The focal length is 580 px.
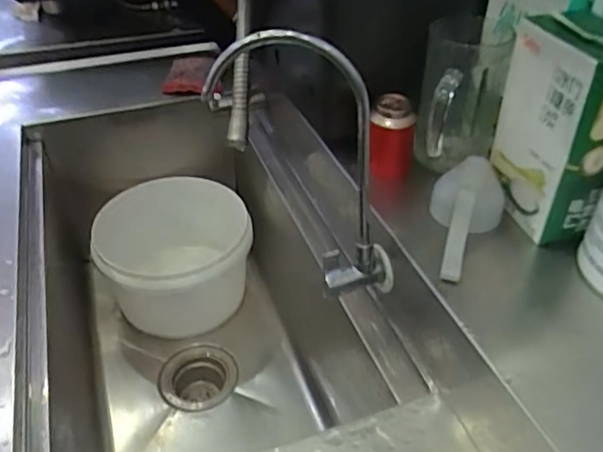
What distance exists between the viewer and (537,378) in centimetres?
52.7

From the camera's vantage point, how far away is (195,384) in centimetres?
91.5

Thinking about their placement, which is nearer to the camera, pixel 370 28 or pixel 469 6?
pixel 469 6

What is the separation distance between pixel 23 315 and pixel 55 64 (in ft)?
1.868

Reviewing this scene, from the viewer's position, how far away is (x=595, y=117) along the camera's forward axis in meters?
0.415

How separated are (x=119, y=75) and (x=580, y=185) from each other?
0.842 meters

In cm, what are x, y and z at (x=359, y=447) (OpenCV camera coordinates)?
(4.4, 17.0, 44.5)

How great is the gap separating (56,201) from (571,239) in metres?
0.857

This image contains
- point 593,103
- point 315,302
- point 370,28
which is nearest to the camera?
point 593,103

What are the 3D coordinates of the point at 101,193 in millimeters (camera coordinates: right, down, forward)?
(-348, -57, 1008)

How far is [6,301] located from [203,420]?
0.347m

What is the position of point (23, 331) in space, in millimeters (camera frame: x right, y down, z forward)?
(-284, 108, 591)

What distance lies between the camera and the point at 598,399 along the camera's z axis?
50.7 cm

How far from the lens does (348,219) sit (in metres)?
0.648

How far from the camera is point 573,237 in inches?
19.12

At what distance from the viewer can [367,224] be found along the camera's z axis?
20.10 inches

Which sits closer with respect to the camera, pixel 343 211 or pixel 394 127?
pixel 394 127

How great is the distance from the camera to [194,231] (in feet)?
3.372

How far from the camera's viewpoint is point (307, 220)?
0.704m

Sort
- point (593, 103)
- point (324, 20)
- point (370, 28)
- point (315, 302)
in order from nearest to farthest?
point (593, 103) → point (324, 20) → point (370, 28) → point (315, 302)

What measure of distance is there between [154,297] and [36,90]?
21.73 inches

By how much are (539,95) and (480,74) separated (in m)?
0.086
